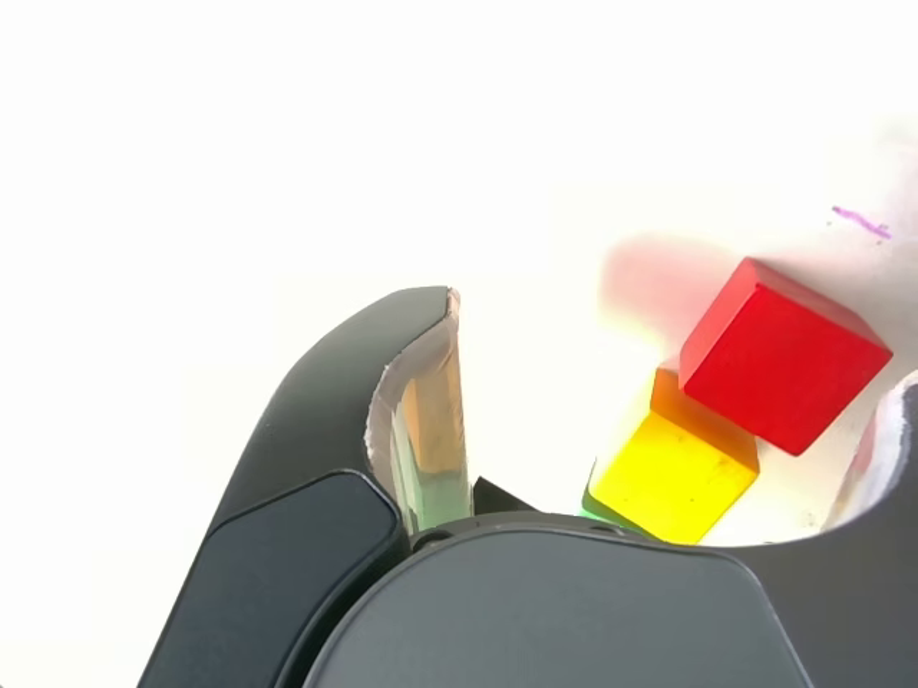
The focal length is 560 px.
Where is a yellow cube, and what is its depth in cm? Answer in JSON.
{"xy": [686, 465], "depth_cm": 18.1}
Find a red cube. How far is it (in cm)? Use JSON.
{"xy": [776, 357], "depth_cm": 16.1}
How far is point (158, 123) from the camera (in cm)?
27.1
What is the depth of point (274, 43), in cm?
23.3
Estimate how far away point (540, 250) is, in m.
0.218
